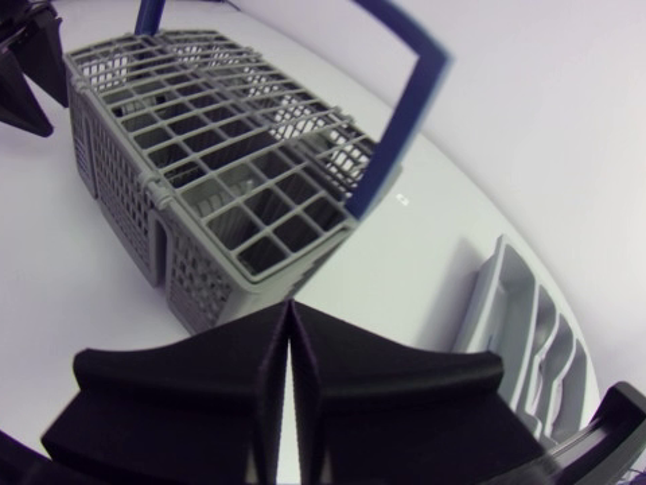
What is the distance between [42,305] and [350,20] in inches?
28.53

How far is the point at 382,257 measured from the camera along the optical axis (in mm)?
320

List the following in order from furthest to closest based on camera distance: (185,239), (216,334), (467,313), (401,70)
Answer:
(401,70) > (467,313) > (185,239) > (216,334)

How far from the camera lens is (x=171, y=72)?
159 millimetres

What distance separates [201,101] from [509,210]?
627 mm

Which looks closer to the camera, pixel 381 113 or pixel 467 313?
pixel 467 313

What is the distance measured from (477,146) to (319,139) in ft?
1.684

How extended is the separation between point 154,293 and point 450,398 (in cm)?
20.7

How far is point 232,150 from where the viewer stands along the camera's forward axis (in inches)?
5.70

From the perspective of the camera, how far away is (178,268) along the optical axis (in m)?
0.136

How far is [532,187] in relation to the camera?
1.689 feet

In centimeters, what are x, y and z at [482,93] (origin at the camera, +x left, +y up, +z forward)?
(-32.0, 28.2, 48.9)

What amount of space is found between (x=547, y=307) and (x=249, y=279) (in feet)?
1.460

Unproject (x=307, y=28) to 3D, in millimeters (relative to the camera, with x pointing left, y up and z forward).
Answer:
(25, 515, 611)

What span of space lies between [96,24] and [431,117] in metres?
0.721

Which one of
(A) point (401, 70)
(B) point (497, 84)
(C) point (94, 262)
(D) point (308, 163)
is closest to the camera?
(D) point (308, 163)

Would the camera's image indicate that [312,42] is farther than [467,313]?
Yes

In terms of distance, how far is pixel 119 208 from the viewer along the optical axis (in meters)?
0.159

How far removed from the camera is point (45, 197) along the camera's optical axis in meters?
0.180

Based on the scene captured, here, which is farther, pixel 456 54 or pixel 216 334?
pixel 456 54

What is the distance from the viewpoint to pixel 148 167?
11.0cm

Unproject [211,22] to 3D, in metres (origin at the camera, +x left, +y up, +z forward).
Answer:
(0.243, 0.505, 0.534)

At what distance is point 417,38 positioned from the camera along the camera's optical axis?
0.088 metres
